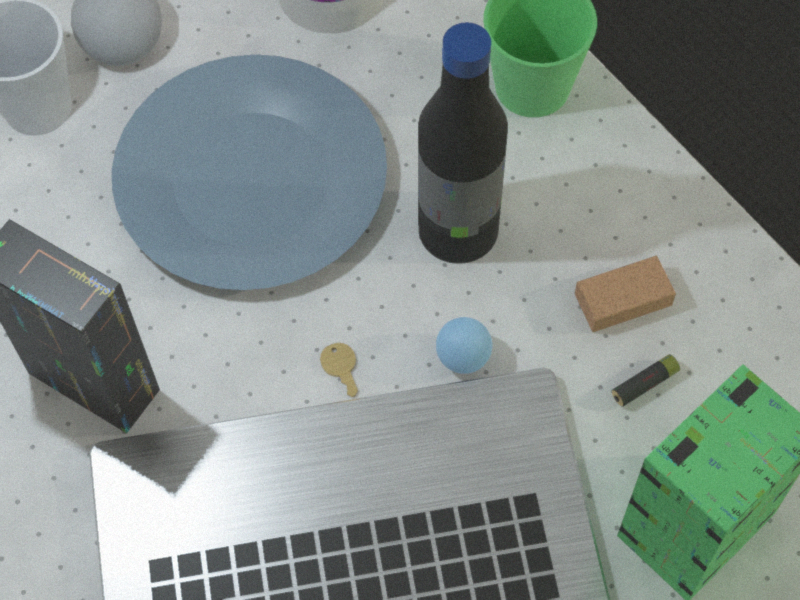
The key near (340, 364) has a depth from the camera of 110.1 cm.
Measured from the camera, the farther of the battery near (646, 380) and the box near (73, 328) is the battery.
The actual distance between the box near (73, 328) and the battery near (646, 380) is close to 39.8 cm.
